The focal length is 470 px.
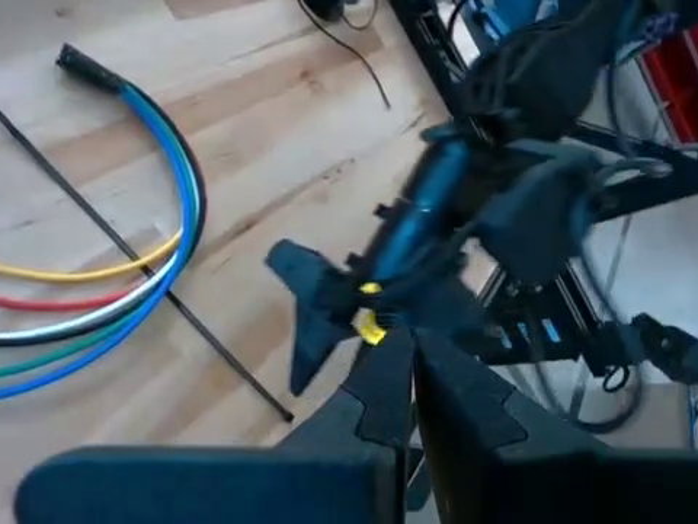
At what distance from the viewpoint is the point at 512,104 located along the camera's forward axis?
288 millimetres

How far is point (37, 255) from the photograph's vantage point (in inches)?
11.40

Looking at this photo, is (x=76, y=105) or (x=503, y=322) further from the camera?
(x=503, y=322)

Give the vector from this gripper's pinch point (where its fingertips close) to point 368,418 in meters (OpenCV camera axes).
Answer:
(-0.011, 0.001, -0.046)

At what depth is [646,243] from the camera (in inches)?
117.94

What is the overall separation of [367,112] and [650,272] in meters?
3.038

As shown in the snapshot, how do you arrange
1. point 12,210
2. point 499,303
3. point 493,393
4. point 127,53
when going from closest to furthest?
point 493,393 → point 12,210 → point 127,53 → point 499,303

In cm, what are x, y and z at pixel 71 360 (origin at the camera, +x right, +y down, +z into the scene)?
(-16.7, 5.9, 28.6)

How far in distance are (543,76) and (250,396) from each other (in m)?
0.301

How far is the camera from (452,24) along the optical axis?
2.123ft

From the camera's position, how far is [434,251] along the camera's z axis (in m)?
0.295

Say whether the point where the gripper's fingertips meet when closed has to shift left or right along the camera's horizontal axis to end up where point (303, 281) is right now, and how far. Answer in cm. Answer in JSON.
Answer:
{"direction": "left", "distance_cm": 4.0}

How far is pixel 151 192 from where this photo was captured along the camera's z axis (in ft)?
1.138

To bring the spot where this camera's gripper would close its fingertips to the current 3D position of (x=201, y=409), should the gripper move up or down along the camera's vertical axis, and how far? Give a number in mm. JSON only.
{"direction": "down", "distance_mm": 83}

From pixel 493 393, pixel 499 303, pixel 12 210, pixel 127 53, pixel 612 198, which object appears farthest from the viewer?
pixel 499 303

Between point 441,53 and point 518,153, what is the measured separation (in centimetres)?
43.7

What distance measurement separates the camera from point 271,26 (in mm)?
466

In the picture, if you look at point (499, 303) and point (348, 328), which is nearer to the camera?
point (348, 328)

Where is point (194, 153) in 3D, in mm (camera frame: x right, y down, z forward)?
(-122, -86, 377)

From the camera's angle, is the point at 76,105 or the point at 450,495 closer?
the point at 450,495

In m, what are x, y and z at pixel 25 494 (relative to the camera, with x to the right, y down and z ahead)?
(-0.025, 0.018, 0.036)

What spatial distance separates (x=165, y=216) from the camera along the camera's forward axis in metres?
0.349

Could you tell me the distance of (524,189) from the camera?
23.7cm

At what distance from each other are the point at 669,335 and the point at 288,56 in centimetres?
63.1

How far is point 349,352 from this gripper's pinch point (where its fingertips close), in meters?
0.328

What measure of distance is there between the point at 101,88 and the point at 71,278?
0.464 feet

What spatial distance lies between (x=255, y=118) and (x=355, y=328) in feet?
0.752
